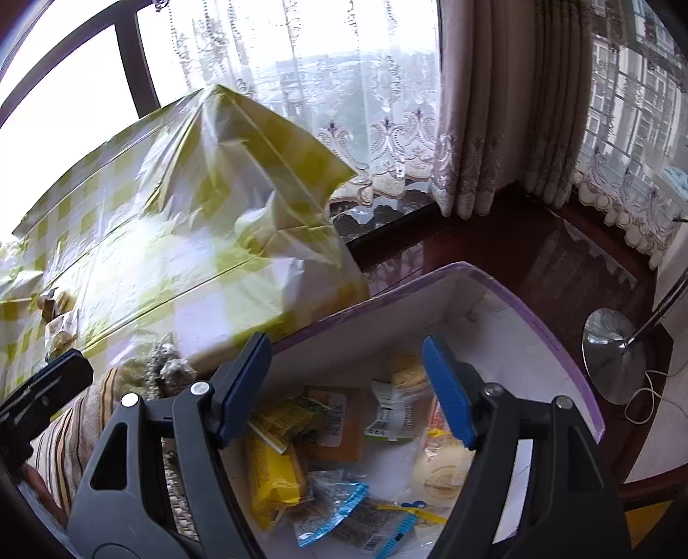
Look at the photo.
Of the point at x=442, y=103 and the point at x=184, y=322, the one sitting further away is the point at x=442, y=103.
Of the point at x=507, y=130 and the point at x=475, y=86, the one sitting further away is the point at x=507, y=130.
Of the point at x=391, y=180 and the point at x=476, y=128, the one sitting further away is the point at x=391, y=180.
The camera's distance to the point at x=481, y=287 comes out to 25 centimeters.
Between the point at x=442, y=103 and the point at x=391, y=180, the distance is 38 centimeters.
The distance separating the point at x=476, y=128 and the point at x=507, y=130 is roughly 23 centimeters.
